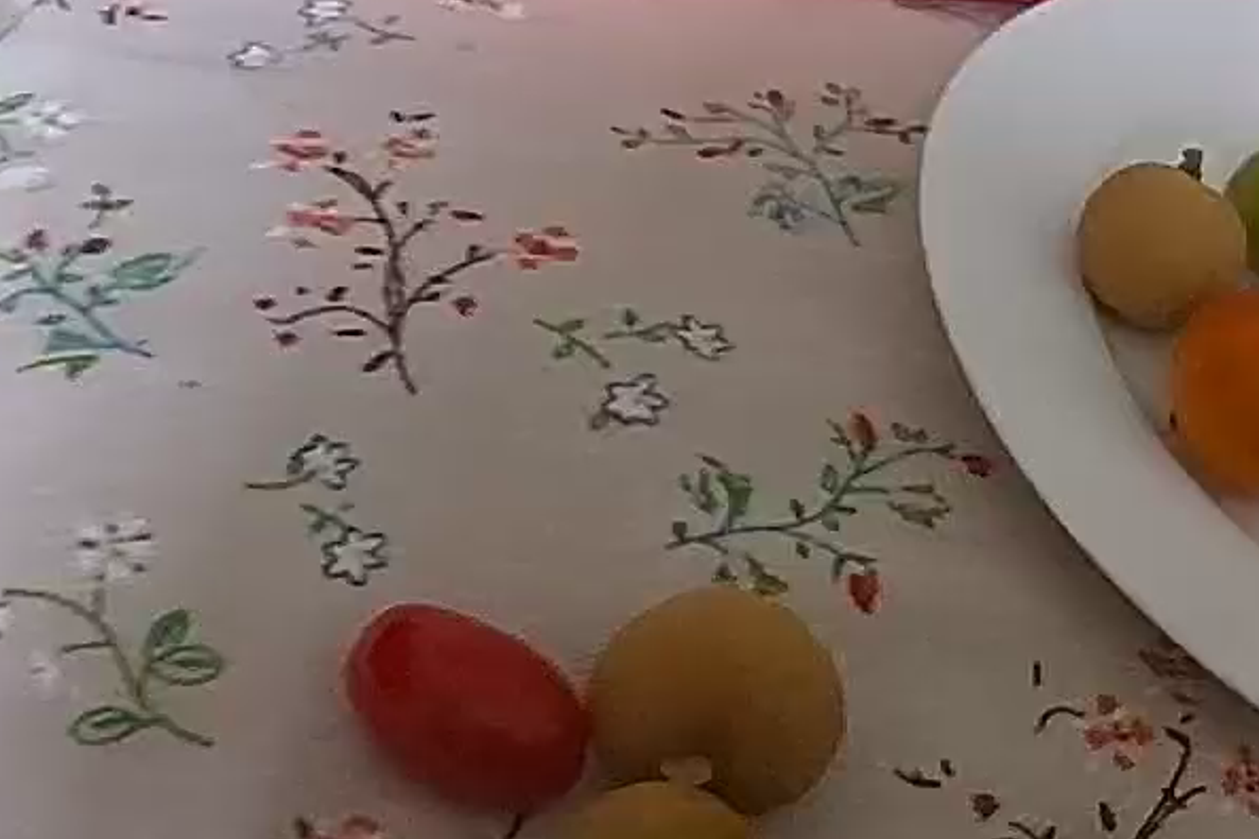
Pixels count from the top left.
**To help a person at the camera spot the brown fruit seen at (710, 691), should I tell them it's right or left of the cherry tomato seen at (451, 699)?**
right

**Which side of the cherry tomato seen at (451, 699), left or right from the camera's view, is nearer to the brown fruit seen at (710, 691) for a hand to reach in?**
right

